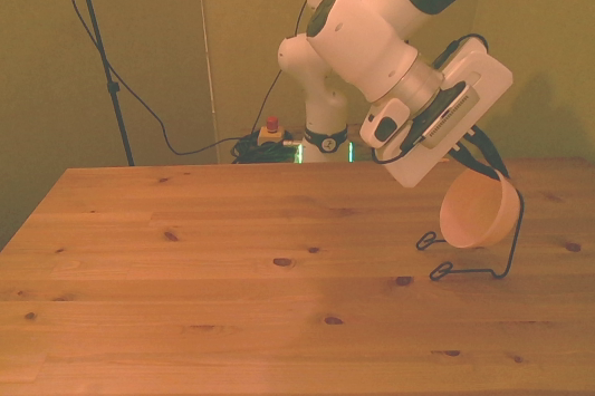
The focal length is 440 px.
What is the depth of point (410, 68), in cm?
54.4
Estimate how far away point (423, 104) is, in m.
0.555
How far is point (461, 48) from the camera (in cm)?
57.1
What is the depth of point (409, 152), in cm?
60.0
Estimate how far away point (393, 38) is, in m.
0.543
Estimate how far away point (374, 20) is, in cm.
53.6
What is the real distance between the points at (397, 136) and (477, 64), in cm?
13.1
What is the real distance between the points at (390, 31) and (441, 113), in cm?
12.9
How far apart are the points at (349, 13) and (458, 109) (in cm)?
19.2
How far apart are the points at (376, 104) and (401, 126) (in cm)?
4.4
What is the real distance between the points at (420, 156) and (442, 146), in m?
0.031
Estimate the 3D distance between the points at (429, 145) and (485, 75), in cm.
11.0
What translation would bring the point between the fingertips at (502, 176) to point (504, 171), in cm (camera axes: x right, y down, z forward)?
-0.6, -0.7, -1.4
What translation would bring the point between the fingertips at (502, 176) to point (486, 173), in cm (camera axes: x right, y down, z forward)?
-3.0, -0.4, -1.2
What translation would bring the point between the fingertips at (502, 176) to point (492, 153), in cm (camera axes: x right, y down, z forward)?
-2.5, -3.1, -2.1
